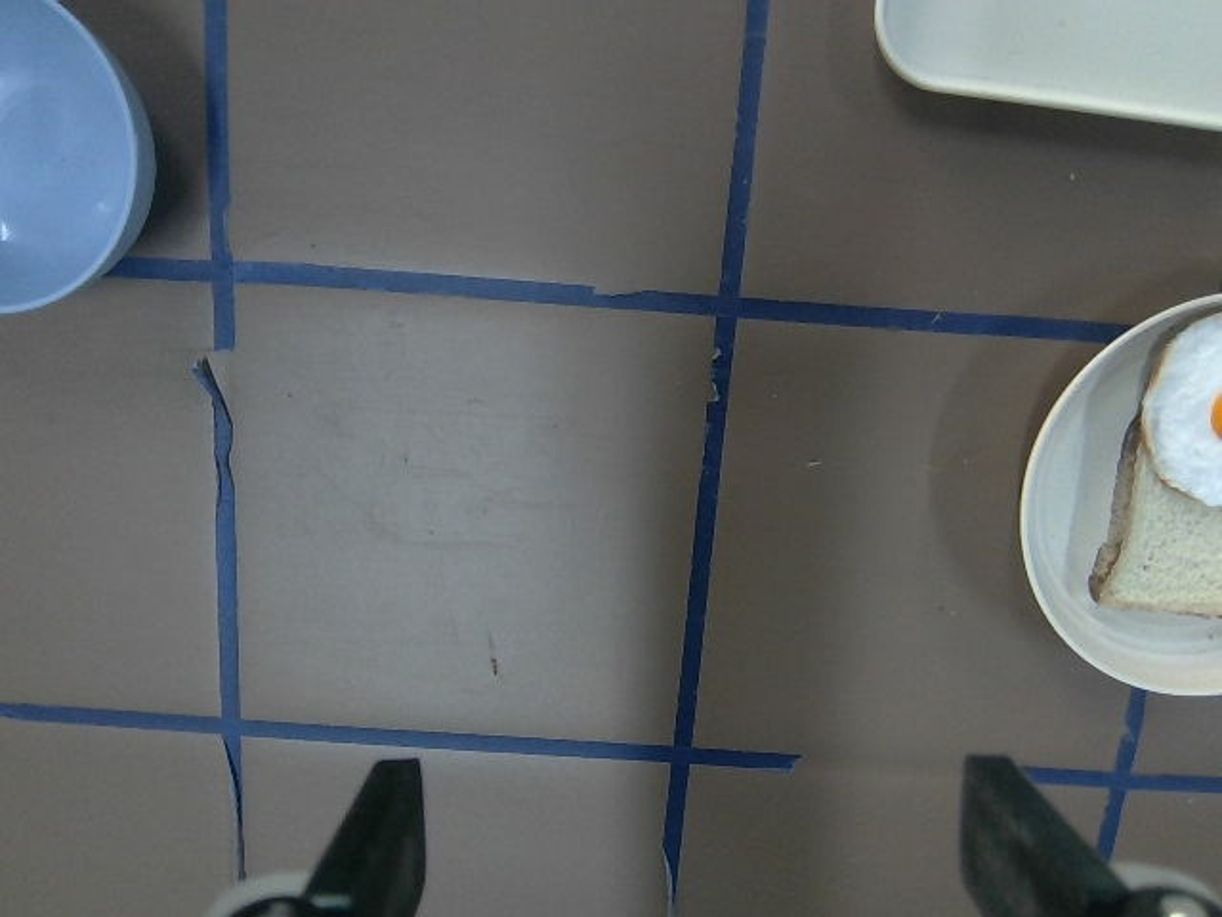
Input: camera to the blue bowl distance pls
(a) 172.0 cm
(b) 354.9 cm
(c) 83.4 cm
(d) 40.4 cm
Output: d
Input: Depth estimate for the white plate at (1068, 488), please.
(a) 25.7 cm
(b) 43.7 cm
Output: b
